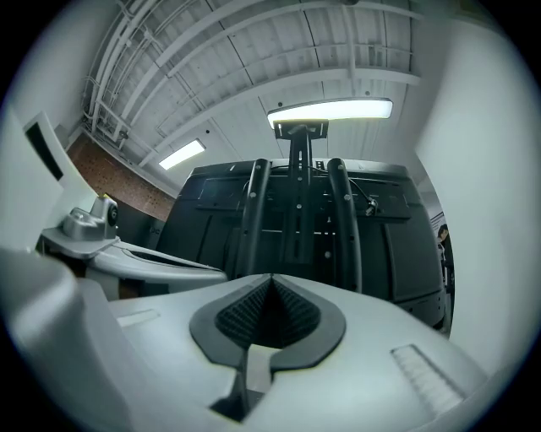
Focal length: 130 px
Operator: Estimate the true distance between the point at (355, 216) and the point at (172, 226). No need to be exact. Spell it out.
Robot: six hundred forty-six millimetres
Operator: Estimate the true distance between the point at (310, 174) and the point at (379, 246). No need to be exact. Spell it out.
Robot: three hundred two millimetres
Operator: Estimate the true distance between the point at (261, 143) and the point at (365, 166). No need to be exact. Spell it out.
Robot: one thousand six hundred forty-eight millimetres
